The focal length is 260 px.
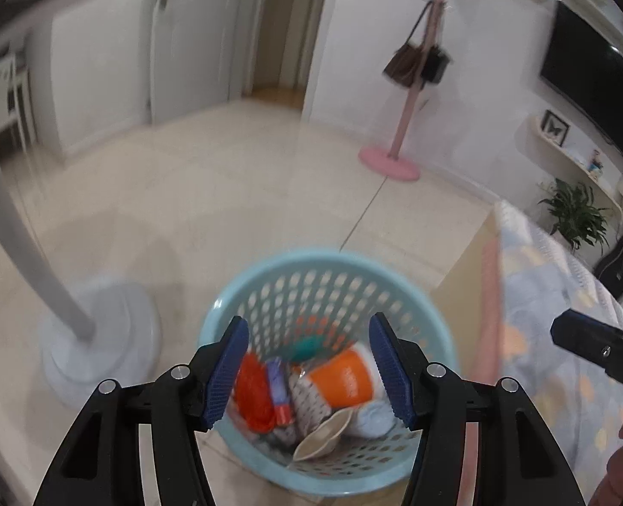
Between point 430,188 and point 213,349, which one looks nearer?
point 213,349

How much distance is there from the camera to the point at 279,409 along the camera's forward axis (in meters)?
0.286

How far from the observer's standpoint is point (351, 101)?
4.869 feet

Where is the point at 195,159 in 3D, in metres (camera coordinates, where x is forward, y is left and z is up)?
(1.098, 0.539, 0.436)

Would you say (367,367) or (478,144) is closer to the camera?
(367,367)

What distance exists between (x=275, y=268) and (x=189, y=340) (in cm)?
37.0

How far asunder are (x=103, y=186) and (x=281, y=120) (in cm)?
121.4

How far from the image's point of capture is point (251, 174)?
106.6 cm

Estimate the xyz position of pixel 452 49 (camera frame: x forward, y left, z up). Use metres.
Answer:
(0.987, -0.794, 1.144)

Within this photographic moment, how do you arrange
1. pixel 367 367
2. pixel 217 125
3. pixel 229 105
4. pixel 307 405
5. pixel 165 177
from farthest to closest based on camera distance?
pixel 229 105 → pixel 217 125 → pixel 165 177 → pixel 367 367 → pixel 307 405

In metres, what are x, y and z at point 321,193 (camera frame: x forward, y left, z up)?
(1.045, -0.041, 0.240)

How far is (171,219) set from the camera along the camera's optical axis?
795 millimetres

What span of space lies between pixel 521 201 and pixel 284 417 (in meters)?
1.795

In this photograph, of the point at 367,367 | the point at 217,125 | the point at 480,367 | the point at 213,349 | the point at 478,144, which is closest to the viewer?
the point at 213,349

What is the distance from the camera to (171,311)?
570 millimetres

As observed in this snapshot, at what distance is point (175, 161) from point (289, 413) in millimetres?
1172

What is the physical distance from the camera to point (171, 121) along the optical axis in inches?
56.85

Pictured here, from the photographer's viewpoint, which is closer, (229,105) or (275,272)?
(275,272)

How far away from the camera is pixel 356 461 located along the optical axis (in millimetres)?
214

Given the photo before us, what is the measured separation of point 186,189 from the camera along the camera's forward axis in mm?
922

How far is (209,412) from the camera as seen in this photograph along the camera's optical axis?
64 millimetres

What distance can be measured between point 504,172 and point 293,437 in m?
1.724

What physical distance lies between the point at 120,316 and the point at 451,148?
1.758 meters
